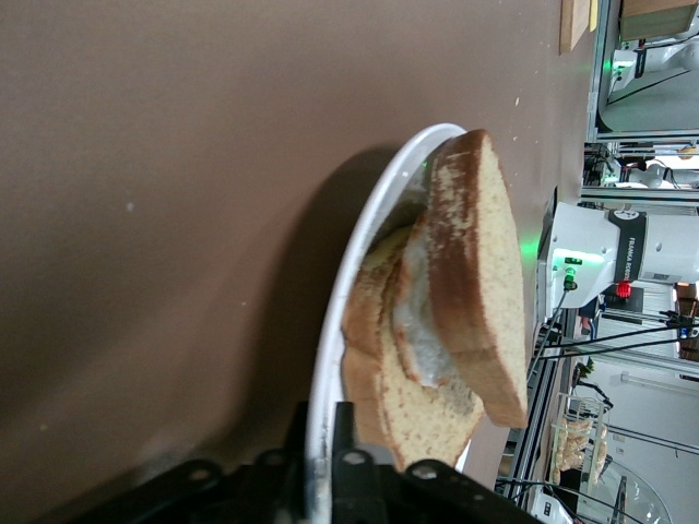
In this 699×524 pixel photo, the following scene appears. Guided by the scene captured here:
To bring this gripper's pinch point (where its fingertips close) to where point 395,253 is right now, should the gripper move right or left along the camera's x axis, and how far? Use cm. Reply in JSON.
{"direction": "right", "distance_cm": 2.8}

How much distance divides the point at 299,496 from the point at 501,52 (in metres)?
0.371

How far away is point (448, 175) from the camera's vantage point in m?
0.159

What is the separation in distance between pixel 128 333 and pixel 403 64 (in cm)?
17.4

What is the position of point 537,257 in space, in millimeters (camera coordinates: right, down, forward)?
(311, -16, 708)

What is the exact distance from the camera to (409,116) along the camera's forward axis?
0.217 m

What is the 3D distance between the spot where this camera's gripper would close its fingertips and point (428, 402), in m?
0.059

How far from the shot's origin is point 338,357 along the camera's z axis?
16.6 centimetres

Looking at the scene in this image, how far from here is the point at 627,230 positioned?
0.682 meters

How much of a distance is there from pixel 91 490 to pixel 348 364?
9.4 centimetres

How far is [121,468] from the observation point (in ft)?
0.335

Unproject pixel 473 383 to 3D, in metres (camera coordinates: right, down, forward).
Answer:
(0.050, 0.048, 0.174)

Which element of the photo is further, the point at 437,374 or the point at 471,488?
the point at 437,374

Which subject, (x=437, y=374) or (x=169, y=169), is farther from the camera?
(x=437, y=374)

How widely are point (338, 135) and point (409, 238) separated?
50mm

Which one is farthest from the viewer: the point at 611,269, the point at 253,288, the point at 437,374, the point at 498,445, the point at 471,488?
the point at 611,269

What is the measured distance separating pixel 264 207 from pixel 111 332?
0.058m

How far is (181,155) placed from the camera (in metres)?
0.107

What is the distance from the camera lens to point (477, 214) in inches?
5.75

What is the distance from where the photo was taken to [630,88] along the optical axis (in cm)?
214.5

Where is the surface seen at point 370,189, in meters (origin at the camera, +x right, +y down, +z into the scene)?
(0.008, -0.035, 0.190)

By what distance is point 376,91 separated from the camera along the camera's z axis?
7.31 inches

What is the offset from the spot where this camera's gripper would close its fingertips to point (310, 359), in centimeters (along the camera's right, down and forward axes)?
(-0.6, -2.6, 0.1)

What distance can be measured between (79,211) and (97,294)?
0.018 metres

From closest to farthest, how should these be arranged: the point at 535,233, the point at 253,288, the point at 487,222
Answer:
the point at 253,288 → the point at 487,222 → the point at 535,233

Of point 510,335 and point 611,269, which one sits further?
point 611,269

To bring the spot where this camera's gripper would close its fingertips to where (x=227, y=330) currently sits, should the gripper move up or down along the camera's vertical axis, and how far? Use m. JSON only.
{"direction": "up", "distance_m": 0.043}
